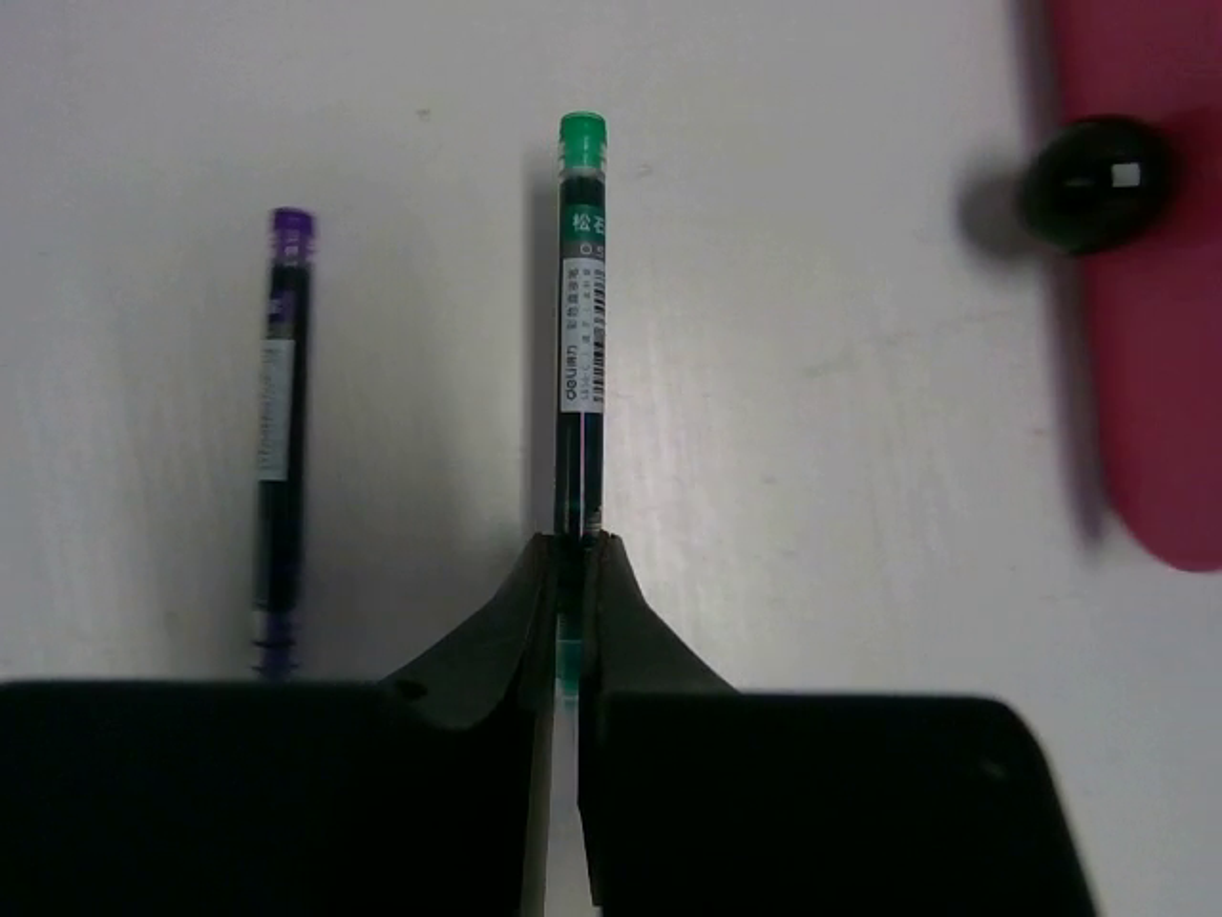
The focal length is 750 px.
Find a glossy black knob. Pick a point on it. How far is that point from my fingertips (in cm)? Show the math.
Where the fingertips would meet: at (579, 553), depth: about 14.9 cm
Glossy black knob: at (1091, 184), depth: about 15.9 cm
Forward = object depth - fingertip depth = 15.9 - 14.9 = 1.0 cm
Right of the fingertips: about 10.9 cm
Down from the fingertips: about -7.8 cm
Distance = sqrt(forward^2 + right^2 + down^2) = sqrt(1.0^2 + 10.9^2 + (-7.8)^2) = 13.4 cm
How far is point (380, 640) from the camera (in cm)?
16.4
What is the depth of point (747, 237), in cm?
17.9
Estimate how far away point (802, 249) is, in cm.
18.1
